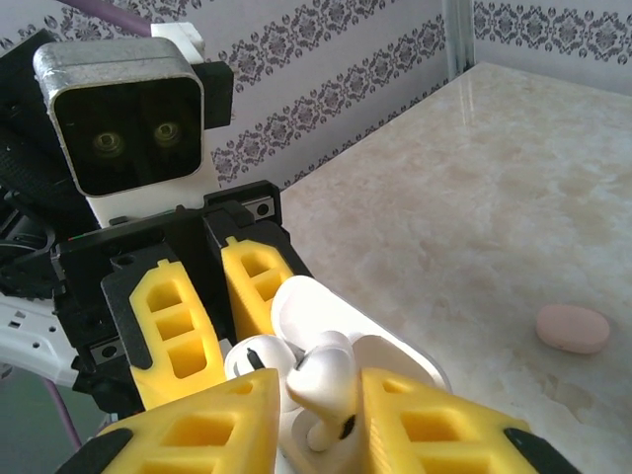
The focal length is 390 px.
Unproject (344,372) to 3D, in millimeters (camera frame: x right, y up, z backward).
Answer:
(6, -28, -81)

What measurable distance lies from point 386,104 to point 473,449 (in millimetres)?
820

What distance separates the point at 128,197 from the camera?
0.510ft

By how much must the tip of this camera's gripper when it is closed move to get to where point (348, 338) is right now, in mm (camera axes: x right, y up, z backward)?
(8, 9, -10)

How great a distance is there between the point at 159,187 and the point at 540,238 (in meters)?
0.456

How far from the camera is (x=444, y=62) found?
0.822 metres

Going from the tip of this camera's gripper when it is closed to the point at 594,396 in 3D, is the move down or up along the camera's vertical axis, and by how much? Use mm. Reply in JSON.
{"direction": "down", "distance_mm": 103}

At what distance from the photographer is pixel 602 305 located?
0.391 meters

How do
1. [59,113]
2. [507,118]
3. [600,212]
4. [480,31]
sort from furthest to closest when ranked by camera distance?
[480,31]
[507,118]
[600,212]
[59,113]

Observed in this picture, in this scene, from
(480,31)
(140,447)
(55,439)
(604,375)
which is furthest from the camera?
(480,31)

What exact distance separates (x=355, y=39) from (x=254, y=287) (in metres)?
0.692

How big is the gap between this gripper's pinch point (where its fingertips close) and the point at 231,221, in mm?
82

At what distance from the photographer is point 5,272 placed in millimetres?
239

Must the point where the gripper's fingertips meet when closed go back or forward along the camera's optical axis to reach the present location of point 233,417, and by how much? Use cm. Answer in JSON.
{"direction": "back", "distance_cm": 2.5}

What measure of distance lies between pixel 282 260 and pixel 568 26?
28.06 inches

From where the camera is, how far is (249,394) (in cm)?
7.7

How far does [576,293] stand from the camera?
0.408m

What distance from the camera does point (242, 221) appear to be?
0.156 meters

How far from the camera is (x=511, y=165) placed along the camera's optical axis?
56.3cm

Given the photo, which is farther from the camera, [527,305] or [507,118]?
[507,118]

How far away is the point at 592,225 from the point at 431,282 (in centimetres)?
19.9

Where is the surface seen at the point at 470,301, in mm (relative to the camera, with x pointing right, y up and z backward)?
(177, -69, -443)

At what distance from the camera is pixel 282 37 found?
63.8 centimetres

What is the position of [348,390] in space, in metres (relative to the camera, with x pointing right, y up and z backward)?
(0.007, -0.031, -0.081)

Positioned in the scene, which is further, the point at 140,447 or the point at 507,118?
the point at 507,118

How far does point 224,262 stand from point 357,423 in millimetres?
78

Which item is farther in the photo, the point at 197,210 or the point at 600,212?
the point at 600,212
